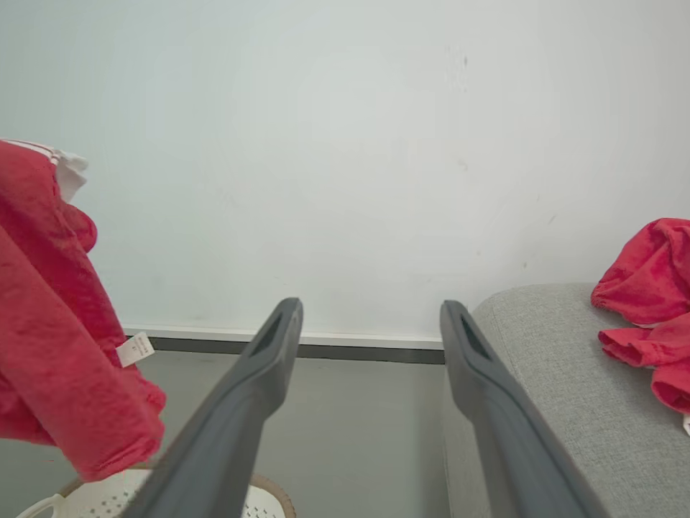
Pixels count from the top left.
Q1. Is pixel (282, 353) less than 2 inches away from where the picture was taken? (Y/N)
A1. N

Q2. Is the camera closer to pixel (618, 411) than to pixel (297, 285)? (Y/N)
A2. Y

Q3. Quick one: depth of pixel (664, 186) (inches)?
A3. 21.4

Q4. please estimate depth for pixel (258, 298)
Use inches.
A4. 30.3

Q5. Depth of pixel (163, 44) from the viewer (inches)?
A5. 23.3

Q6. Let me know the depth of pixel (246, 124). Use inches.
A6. 24.5

